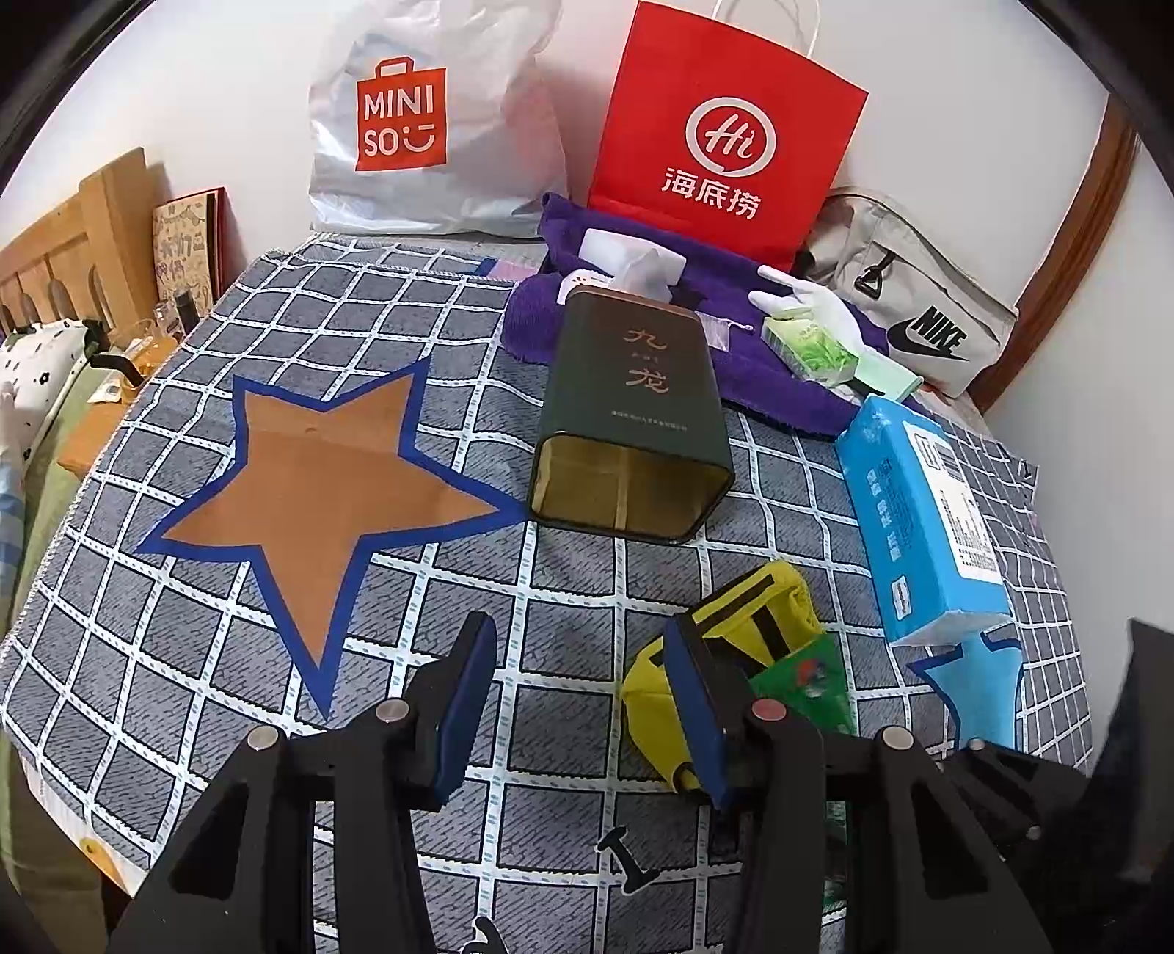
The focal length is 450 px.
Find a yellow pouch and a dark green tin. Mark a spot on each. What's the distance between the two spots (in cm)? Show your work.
Yellow pouch: at (754, 610), depth ≈ 18.5 cm
Dark green tin: at (629, 409), depth ≈ 17.4 cm
Difference in the image plane ≈ 10.1 cm
Depth difference = 18.5 − 17.4 = 1.1 cm
Total distance = √(difference in the image plane² + depth difference²) = √(10.1² + 1.1²) = 10.2 cm
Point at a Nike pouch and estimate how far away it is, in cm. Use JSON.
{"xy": [916, 310], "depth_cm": 37.0}
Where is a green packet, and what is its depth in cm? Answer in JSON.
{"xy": [803, 679], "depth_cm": 15.1}
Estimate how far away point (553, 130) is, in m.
0.298
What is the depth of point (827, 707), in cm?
14.6
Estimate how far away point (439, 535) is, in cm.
19.4
